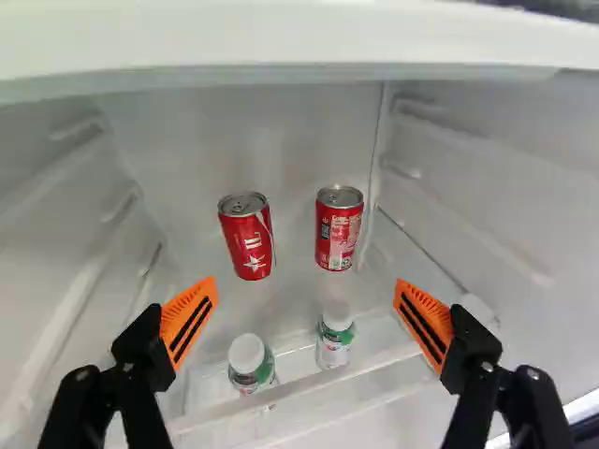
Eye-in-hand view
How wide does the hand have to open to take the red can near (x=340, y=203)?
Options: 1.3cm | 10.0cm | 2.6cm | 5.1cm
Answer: 5.1cm
